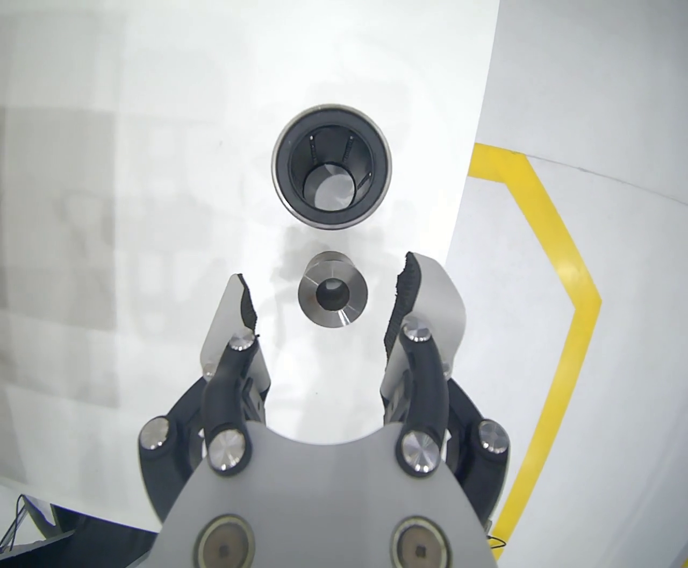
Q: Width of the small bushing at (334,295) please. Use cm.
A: 3.7 centimeters
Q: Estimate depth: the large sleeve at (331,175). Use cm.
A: 17.3 centimeters
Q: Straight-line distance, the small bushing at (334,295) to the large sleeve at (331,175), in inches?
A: 3.3 inches
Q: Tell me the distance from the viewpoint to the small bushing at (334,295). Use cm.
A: 14.1 centimeters
